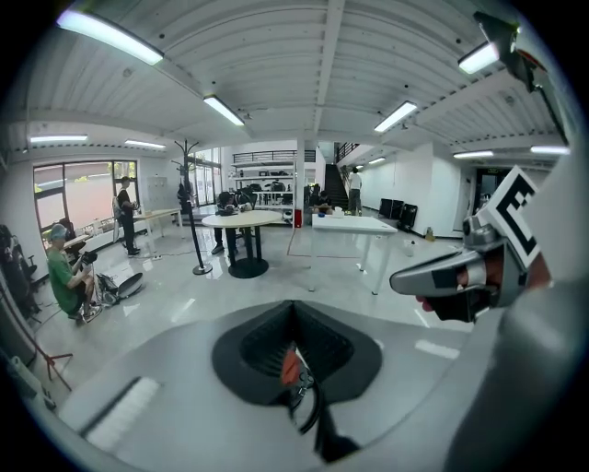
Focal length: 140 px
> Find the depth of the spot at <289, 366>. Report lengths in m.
0.44m
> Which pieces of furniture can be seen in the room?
A round table, a white rectangular table, shelves, a coat stand and chairs
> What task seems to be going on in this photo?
A gripper device seems to be in use near a pale surface with a dark holder, but the exact task isn't clear.
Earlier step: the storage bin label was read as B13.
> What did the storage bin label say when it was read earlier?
B13
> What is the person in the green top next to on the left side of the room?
The person in green is crouching or sitting low next to a dark item on the floor, near the windows.
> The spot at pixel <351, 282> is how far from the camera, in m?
1.52m
